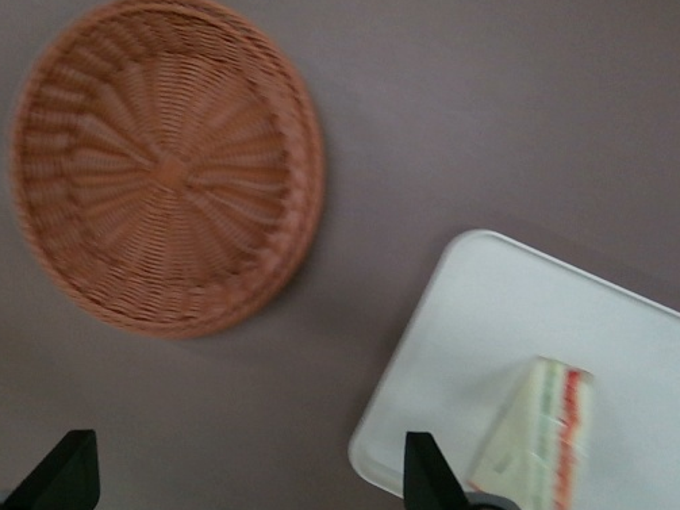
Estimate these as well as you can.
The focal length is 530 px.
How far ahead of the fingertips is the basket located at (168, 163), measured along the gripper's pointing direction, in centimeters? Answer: 34.6 centimeters.
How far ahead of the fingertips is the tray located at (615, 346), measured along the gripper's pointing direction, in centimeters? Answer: 28.6 centimeters.
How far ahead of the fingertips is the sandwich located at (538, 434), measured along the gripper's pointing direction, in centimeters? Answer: 24.7 centimeters.
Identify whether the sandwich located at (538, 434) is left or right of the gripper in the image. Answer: Right.
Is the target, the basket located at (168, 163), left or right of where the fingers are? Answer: Left.
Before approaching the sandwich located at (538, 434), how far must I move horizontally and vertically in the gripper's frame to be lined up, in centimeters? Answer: Right: 21.4 centimeters, down: 12.5 centimeters.
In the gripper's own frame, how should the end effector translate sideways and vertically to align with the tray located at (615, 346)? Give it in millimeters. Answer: Right: 296 millimeters, down: 63 millimeters.
